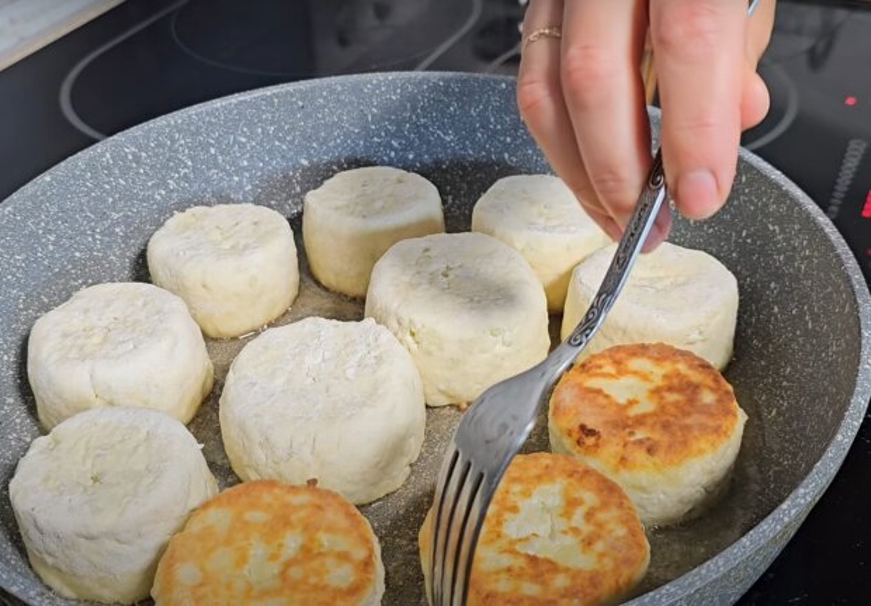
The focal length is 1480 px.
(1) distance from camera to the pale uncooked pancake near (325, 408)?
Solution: Its depth is about 41.6 centimeters.
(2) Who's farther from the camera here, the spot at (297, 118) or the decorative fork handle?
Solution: My answer is the spot at (297, 118).
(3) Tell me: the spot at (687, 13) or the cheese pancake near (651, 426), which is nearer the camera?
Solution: The spot at (687, 13) is closer to the camera.
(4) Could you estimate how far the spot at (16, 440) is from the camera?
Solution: Around 44.1 centimeters.
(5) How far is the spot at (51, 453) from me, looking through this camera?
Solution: That's 40.0 centimeters.
